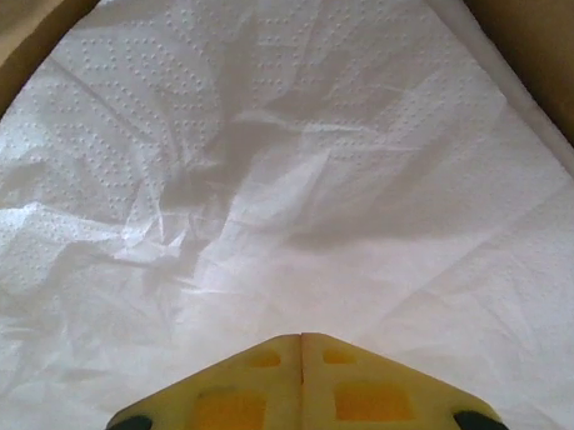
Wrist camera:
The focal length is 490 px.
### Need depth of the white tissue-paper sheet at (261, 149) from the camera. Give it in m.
0.103 meters, roughly.

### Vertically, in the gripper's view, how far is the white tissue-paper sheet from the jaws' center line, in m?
Target offset 0.033 meters up.

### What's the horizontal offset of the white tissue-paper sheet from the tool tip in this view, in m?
0.008 meters left, approximately.

